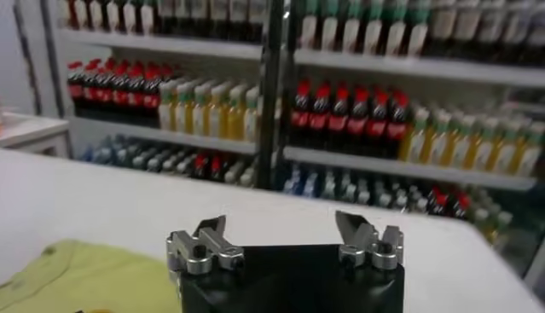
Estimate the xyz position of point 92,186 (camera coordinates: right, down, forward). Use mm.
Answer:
(-362, 60, 568)

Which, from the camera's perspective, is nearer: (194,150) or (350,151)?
(350,151)

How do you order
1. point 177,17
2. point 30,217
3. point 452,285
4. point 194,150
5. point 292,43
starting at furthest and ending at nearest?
1. point 194,150
2. point 177,17
3. point 292,43
4. point 30,217
5. point 452,285

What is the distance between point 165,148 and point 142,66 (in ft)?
1.285

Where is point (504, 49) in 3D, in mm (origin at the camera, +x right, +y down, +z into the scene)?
(747, -343, 896)

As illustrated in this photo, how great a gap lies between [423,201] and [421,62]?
1.647 feet

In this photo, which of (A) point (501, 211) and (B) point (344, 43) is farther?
(A) point (501, 211)

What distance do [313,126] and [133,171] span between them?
25.33 inches

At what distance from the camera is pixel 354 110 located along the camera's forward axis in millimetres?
1015

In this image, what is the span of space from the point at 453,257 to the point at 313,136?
2.260 feet

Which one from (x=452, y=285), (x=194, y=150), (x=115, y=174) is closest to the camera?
(x=452, y=285)

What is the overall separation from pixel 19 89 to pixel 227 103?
68.32 inches

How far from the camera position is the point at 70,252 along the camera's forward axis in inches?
15.54

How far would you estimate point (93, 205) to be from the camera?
1.659ft

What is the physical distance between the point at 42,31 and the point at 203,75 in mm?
1229

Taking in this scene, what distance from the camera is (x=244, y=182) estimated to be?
45.57 inches

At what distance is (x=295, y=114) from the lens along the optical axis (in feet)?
3.436

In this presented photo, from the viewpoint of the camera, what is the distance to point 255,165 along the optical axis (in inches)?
40.66

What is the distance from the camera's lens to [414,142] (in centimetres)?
100.0

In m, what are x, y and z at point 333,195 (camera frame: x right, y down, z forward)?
(0.238, 0.153, 1.104)

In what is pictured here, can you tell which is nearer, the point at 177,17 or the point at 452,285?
the point at 452,285

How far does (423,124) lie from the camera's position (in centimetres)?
97.9

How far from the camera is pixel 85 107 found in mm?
1226
